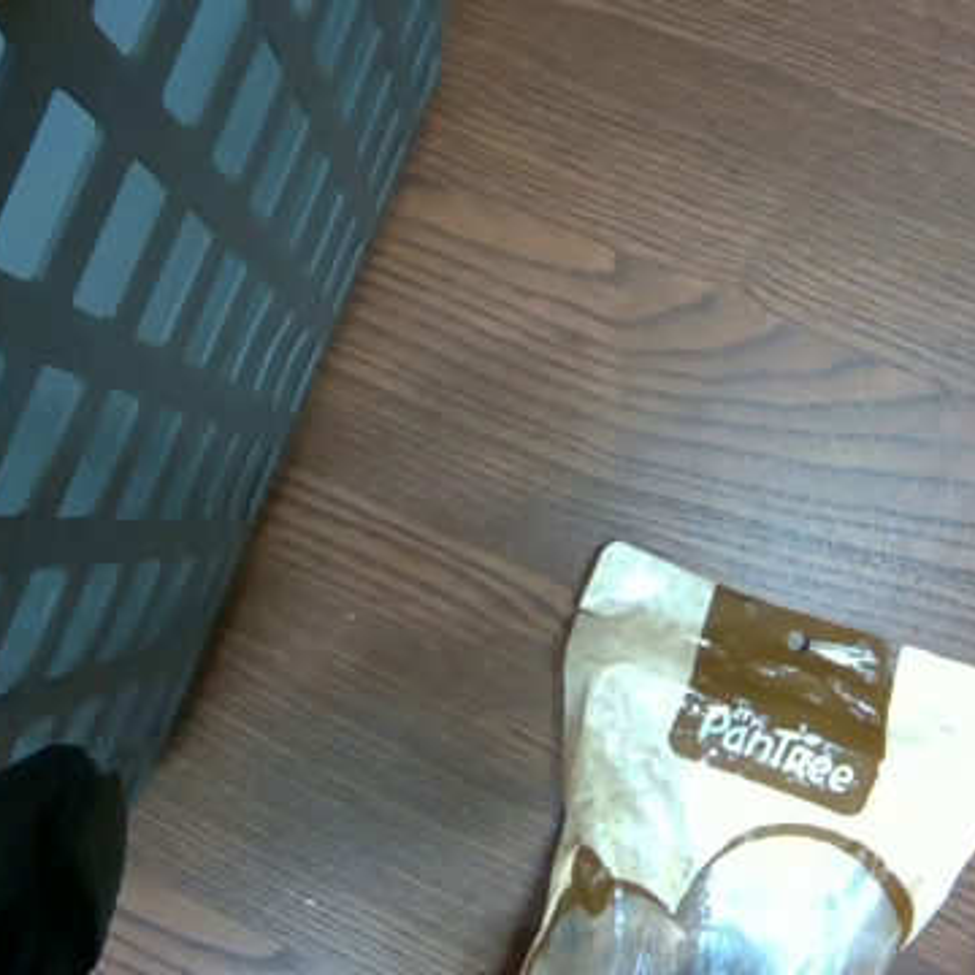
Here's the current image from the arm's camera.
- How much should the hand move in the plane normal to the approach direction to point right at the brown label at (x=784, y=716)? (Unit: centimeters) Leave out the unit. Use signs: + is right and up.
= [8.7, -13.0]
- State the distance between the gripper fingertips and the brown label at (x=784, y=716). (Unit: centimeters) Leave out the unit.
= 22.8
